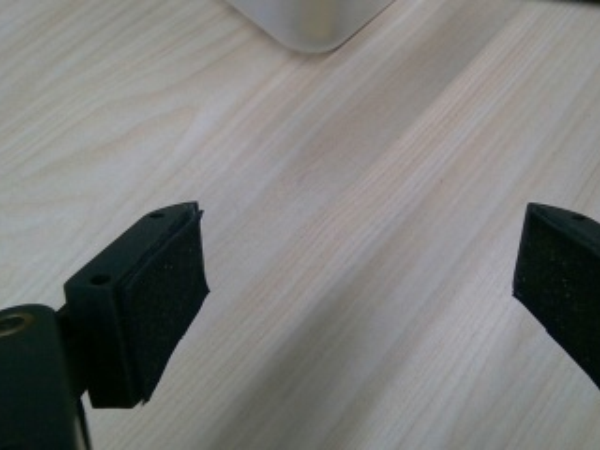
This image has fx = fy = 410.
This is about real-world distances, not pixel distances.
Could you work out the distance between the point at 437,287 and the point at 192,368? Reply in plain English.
Somewhere around 10.0 cm.

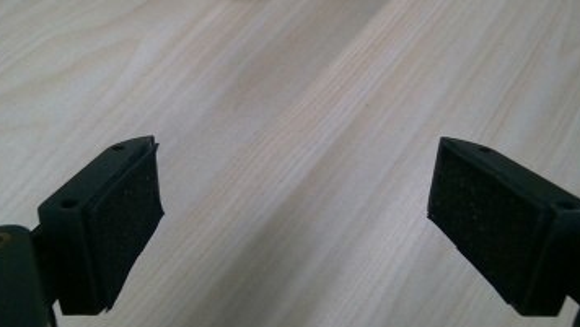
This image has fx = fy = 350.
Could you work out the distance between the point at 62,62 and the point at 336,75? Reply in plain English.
Somewhere around 12.9 cm.

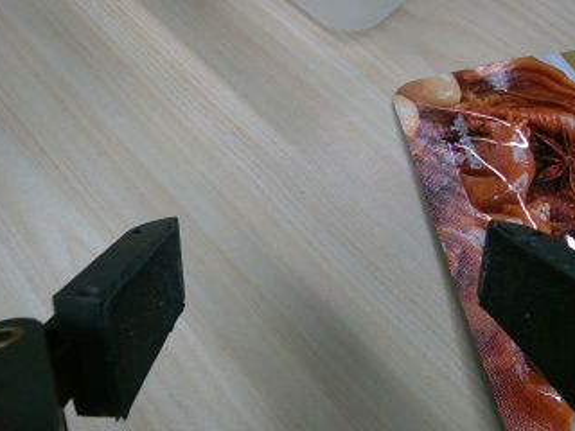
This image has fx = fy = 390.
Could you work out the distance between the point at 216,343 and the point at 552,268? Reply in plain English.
Somewhere around 11.7 cm.

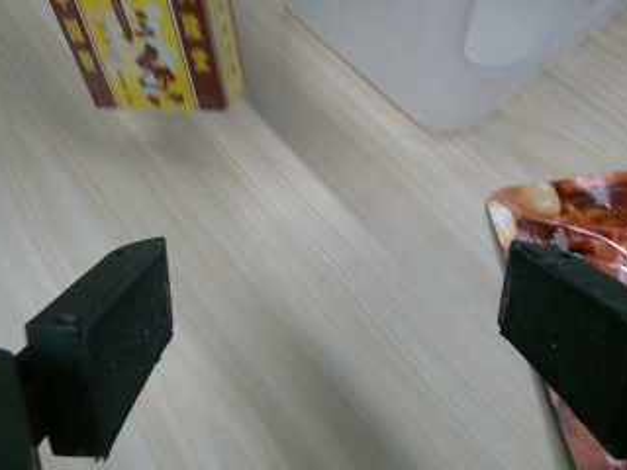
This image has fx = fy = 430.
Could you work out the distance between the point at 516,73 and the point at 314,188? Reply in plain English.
Somewhere around 9.1 cm.

